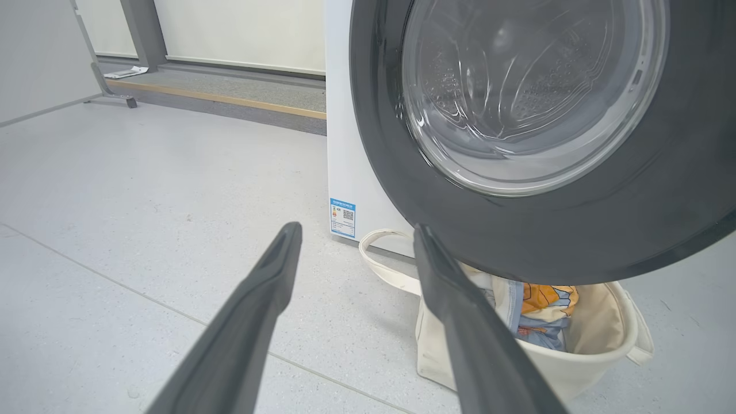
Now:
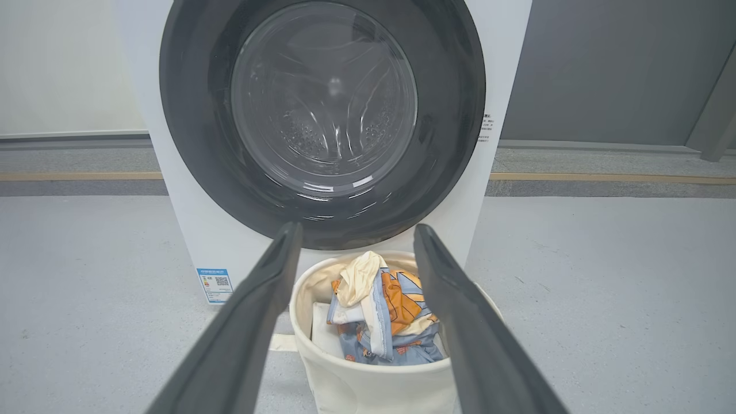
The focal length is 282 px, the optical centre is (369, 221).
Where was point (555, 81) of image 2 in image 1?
out of view
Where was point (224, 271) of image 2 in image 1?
[353, 206]
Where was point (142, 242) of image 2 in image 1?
[279, 167]
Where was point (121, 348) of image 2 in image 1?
[258, 249]
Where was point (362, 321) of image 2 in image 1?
[488, 289]
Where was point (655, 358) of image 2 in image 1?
out of view
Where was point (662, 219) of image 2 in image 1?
out of view
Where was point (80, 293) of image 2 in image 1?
[230, 197]
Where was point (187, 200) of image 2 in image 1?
[341, 132]
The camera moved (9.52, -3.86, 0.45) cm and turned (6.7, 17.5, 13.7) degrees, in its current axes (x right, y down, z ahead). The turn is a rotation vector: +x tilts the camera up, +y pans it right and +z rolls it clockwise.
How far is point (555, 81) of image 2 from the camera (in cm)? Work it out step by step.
In image 1: out of view, so can't triangulate
Depth: about 154.0 cm
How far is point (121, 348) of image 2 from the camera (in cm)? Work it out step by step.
In image 1: (258, 249)
Lens distortion: too large to triangulate
Depth: about 64.3 cm
